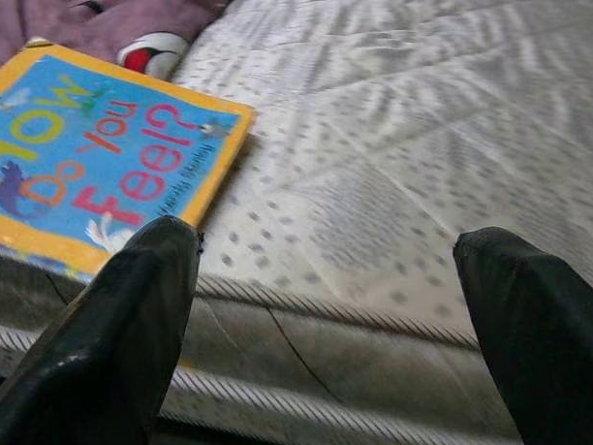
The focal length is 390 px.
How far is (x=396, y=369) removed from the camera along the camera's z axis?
0.729 ft

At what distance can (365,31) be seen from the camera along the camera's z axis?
1.579ft

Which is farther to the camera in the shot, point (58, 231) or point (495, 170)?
point (495, 170)

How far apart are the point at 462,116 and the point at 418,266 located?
7.71 inches

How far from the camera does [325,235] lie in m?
0.262

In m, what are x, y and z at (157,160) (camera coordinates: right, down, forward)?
(-0.093, -0.041, 0.265)

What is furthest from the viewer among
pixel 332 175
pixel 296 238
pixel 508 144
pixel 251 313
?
pixel 508 144

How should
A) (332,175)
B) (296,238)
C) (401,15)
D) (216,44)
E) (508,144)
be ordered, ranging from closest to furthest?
(296,238) → (332,175) → (508,144) → (216,44) → (401,15)

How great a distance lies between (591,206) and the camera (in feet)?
1.017

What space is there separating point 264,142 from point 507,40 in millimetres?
396

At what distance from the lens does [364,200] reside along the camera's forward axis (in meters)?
0.287

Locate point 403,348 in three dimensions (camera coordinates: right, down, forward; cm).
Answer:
(6.0, 7.1, 22.1)

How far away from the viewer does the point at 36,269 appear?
0.713ft

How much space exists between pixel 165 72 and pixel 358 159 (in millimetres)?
191

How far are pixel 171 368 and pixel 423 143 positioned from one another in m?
0.308

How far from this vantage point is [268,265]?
0.793ft

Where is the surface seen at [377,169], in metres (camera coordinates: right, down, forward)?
(0.064, -0.042, 0.312)

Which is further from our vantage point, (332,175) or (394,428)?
(332,175)

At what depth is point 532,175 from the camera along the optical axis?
32.8cm

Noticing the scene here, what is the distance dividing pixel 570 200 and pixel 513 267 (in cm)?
29.7

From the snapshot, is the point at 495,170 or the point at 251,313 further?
the point at 495,170

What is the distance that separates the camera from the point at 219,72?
384mm

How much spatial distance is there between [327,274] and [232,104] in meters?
0.152
